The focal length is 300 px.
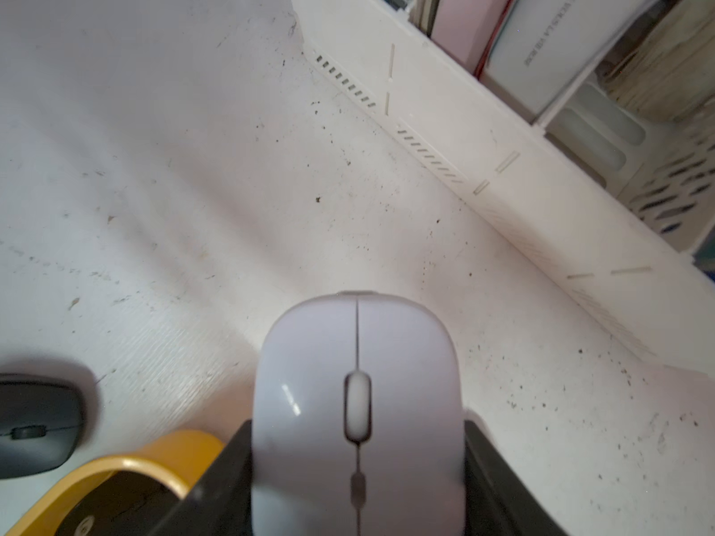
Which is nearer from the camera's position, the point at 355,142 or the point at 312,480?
the point at 312,480

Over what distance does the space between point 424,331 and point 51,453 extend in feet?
0.89

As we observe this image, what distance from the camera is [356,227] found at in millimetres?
220

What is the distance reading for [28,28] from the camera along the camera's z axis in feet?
0.79

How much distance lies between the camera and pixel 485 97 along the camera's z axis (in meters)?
0.13

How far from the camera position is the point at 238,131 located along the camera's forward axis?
22.9cm

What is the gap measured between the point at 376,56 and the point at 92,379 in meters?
0.27

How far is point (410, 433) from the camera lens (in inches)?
3.06

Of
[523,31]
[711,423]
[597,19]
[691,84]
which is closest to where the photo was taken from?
[597,19]

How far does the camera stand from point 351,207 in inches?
8.72

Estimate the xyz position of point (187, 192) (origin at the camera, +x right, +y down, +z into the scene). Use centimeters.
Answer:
(-12.6, -5.2, 22.6)

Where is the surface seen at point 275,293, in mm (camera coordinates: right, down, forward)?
(-59, 17, 218)

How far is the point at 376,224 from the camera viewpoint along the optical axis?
0.22 m

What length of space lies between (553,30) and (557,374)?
7.61 inches

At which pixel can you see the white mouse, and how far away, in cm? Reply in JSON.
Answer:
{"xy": [358, 408], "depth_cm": 7.9}

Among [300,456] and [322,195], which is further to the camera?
[322,195]

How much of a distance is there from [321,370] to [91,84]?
0.29m

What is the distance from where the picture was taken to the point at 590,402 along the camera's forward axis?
0.21 metres
